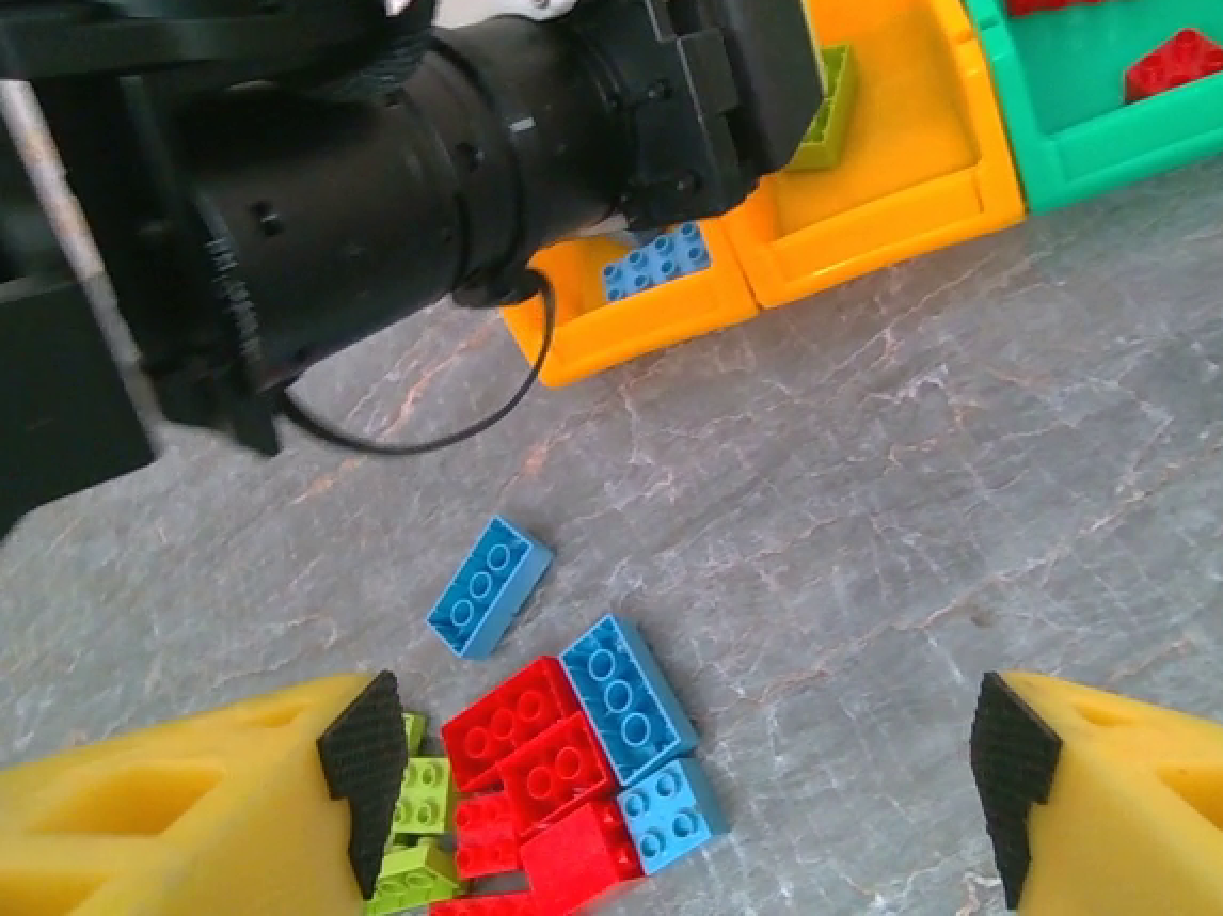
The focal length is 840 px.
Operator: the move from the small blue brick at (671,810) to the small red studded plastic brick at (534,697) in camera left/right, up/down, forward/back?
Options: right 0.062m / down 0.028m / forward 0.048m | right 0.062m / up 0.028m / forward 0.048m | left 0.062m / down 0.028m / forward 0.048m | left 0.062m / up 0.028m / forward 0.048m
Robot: left 0.062m / up 0.028m / forward 0.048m
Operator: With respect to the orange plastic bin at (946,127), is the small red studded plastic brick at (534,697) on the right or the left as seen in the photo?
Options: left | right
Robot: left
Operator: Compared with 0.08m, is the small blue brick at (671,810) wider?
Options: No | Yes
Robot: No
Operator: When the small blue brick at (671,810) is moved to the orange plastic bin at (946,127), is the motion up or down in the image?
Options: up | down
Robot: up
